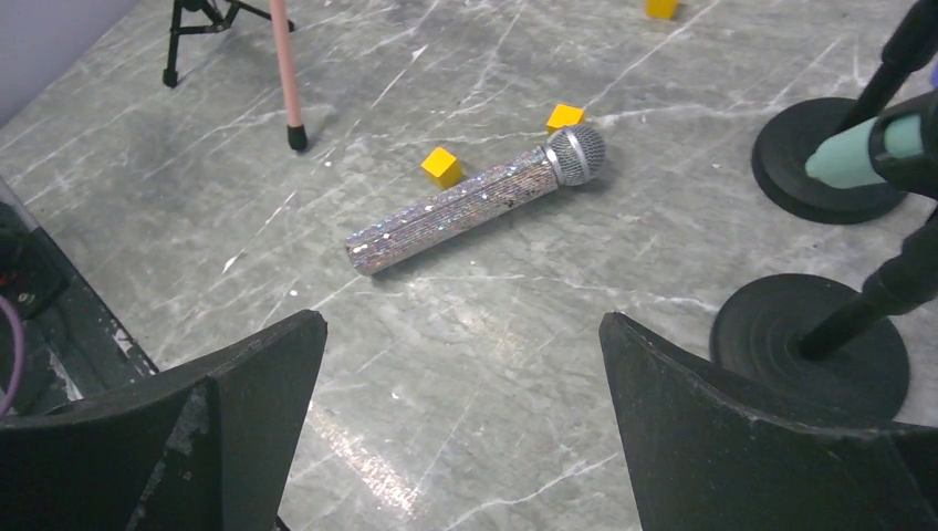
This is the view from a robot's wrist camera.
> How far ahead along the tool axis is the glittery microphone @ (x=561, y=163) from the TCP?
22.7 cm
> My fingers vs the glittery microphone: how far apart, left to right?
Right: 7.2 cm
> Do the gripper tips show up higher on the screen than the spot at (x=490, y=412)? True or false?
True
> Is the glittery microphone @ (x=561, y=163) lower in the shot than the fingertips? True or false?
False
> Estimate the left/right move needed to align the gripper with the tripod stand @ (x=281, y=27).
Left: 17.9 cm
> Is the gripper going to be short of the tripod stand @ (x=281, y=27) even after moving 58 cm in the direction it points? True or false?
False
